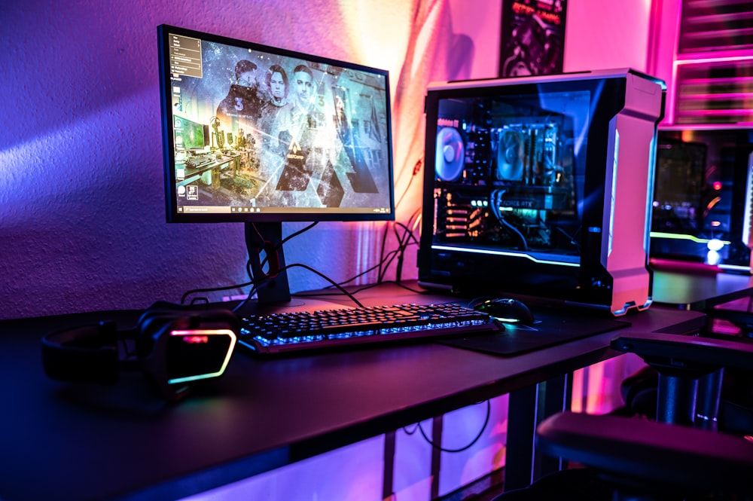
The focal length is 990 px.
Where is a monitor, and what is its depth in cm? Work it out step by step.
Pixel: (270, 140)
Opposite edges: (160, 81), (392, 208)
Apparent span = √((392 − 160)² + (208 − 81)²) = 264 px
True span ≈ 49.6 cm
Distance from the camera = focal length × true span ÷ apparent span = 990 × 49.6 ÷ 264 = 186.0 cm
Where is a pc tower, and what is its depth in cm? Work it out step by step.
Pixel: (542, 187)
Opposite edges: (422, 232), (655, 144)
Apparent span = √((655 − 422)² + (232 − 144)²) = 249 px
True span ≈ 51.3 cm
Distance from the camera = focal length × true span ÷ apparent span = 990 × 51.3 ÷ 249 = 204.0 cm
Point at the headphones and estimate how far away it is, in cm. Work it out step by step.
Pixel: (147, 349)
Opposite edges: (43, 358), (236, 340)
Apparent span = √((236 − 43)² + (358 − 340)²) = 194 px
True span ≈ 25.4 cm
Distance from the camera = focal length × true span ÷ apparent span = 990 × 25.4 ÷ 194 = 129.6 cm
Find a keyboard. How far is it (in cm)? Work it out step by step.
Pixel: (360, 328)
Opposite edges: (240, 334), (502, 325)
Apparent span = √((502 − 240)² + (334 − 325)²) = 262 px
True span ≈ 42.0 cm
Distance from the camera = focal length × true span ÷ apparent span = 990 × 42.0 ÷ 262 = 158.7 cm
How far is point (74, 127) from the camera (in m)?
1.735
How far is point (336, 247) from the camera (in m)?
2.226
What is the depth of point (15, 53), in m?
1.662
